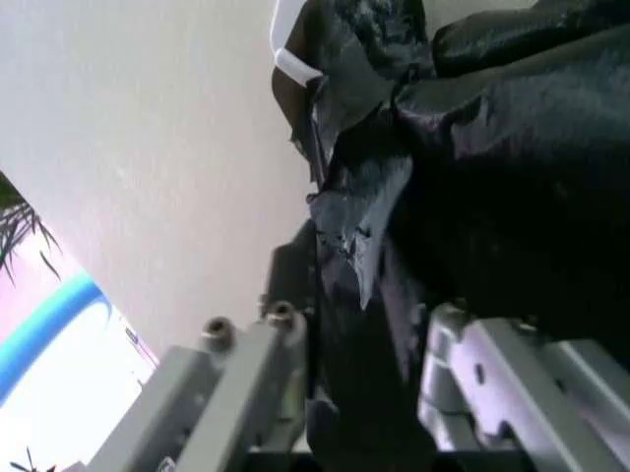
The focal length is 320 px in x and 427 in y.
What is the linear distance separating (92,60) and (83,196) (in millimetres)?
218

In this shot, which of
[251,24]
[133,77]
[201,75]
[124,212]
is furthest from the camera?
[124,212]

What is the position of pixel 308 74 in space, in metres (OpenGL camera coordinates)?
(-0.001, 0.049, -0.128)

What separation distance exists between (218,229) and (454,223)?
22.9 centimetres

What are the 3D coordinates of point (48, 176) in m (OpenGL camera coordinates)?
(-0.394, 0.070, -0.479)

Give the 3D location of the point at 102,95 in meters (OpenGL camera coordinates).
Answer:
(-0.199, 0.103, -0.305)

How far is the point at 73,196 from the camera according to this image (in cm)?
46.7

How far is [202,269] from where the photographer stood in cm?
35.2

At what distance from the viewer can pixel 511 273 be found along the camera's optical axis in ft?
0.367

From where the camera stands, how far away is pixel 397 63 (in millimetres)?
118

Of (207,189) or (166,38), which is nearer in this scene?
(166,38)

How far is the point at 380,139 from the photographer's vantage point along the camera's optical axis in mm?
113

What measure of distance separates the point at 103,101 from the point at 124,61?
66 millimetres

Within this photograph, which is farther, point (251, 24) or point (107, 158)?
point (107, 158)

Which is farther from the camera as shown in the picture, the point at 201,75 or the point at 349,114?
the point at 201,75

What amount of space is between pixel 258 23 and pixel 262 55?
1.3 centimetres

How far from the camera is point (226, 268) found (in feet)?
1.050

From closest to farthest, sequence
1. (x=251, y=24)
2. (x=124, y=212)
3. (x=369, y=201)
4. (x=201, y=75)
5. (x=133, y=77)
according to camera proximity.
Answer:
(x=369, y=201)
(x=251, y=24)
(x=201, y=75)
(x=133, y=77)
(x=124, y=212)

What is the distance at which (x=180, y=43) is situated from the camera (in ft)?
0.719

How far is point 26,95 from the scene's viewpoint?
1.287 ft

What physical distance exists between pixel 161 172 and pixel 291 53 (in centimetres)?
22.4

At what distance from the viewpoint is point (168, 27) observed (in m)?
0.218

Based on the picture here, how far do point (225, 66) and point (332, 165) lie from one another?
0.125 m
